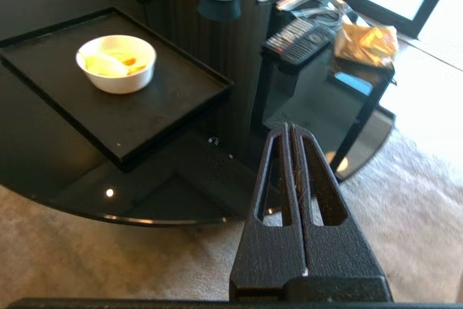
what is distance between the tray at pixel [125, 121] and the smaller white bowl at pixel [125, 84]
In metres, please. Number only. 0.067
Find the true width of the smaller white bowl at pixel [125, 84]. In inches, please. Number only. 4.7
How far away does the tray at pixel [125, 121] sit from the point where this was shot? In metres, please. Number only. 0.459
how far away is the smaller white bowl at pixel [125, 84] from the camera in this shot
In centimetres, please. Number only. 48.3
